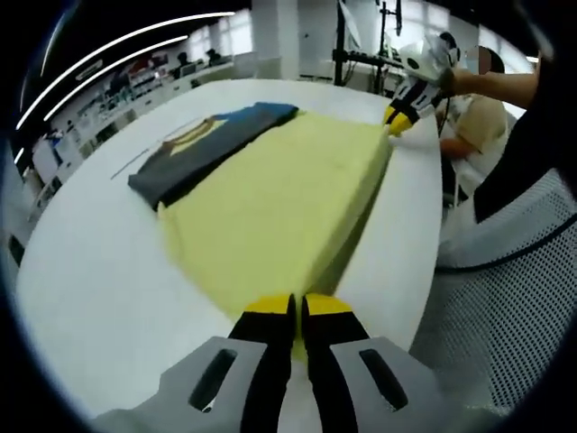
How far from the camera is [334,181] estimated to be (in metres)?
0.227

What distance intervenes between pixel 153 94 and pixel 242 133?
2279 millimetres

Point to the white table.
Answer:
[81,271]

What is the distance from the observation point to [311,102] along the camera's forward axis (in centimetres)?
43.9

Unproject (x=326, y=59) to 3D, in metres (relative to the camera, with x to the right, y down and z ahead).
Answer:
(0.758, -3.780, 3.589)

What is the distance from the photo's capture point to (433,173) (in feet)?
0.803

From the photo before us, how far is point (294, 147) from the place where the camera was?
11.09 inches

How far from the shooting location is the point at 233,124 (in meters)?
0.346

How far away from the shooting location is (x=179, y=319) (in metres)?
0.124

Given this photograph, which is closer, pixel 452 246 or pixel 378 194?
pixel 452 246

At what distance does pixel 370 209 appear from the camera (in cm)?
19.9

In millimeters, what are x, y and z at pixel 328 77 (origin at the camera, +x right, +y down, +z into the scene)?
(826, -3429, 3958)

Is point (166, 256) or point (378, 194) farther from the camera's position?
point (378, 194)

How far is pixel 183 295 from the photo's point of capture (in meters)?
0.139

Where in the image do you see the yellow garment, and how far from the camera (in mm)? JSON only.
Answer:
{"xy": [279, 198], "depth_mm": 212}

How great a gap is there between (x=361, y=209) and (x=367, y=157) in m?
0.084

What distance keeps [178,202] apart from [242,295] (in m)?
0.147

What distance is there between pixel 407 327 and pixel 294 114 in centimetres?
39.9

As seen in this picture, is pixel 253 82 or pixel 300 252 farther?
pixel 253 82
